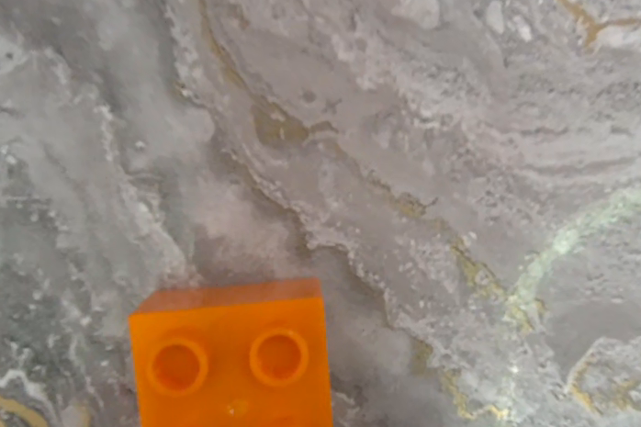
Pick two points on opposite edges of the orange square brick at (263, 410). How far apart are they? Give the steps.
Physical size ≈ 3.1 cm
Edge pixels: (141, 420), (330, 406)
Apparent size = √((330 - 141)² + (420 - 406)²) = 190 px
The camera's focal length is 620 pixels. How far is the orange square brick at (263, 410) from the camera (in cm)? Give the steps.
Distance from the camera = focal length × physical size / apparent size = 620 × 3.1 / 190 = 10.1 cm
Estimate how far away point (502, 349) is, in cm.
12.9
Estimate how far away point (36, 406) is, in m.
0.12
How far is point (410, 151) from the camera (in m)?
0.12
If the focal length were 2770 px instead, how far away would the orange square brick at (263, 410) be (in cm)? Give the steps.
Distance from the camera = focal length × physical size / apparent size = 2770 × 3.1 / 190 = 45.2 cm
